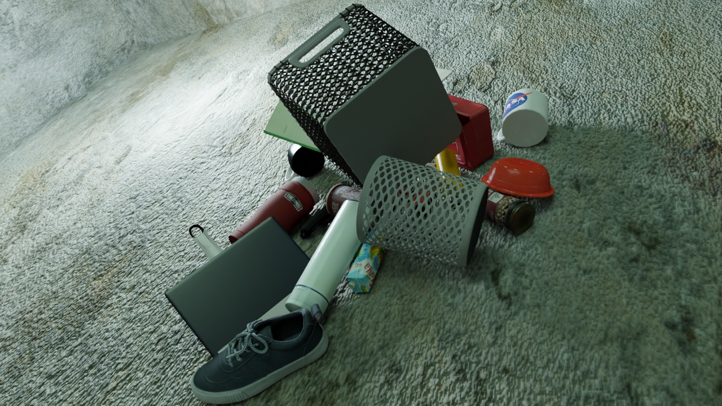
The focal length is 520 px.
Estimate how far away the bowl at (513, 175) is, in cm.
94.0
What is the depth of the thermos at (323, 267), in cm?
91.4
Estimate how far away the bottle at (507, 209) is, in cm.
91.6
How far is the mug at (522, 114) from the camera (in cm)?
110.4
